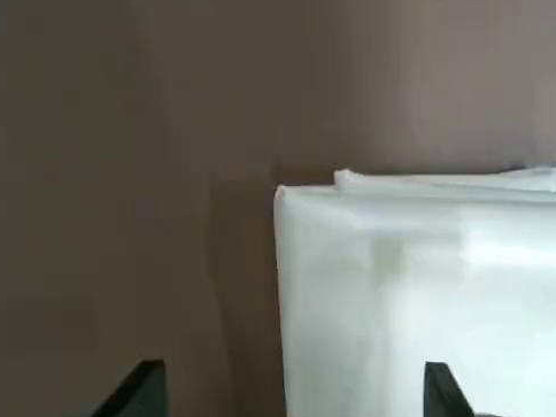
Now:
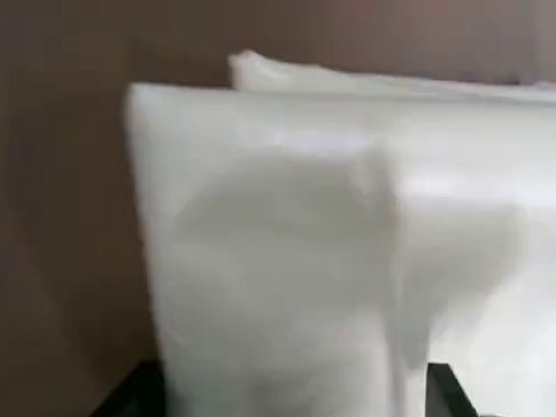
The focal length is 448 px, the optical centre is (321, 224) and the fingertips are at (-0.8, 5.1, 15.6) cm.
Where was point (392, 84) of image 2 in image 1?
[438, 185]
